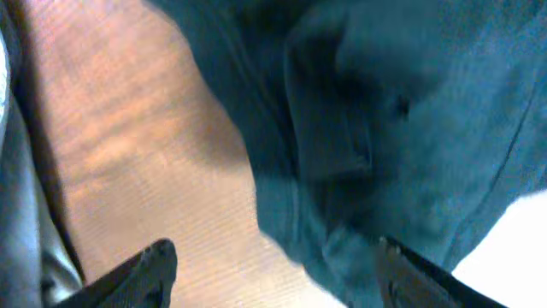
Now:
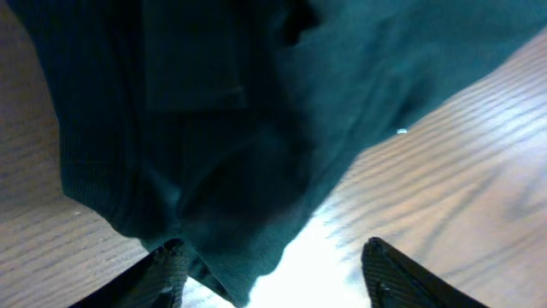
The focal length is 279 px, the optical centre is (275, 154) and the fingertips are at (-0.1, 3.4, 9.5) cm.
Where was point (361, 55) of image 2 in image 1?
[491, 104]
